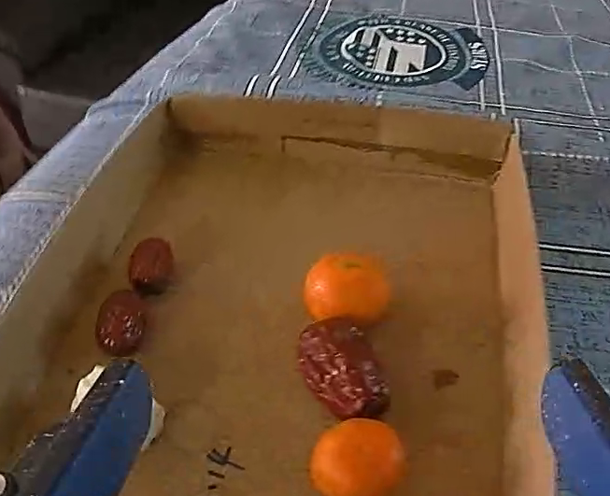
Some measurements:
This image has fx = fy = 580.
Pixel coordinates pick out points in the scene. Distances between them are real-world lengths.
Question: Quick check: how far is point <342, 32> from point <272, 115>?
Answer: around 18.5 cm

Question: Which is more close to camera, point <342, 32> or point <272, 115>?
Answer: point <272, 115>

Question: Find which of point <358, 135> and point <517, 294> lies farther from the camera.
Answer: point <358, 135>

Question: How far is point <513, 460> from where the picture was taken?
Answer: around 19.3 cm

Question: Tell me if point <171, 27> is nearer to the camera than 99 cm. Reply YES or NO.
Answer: NO

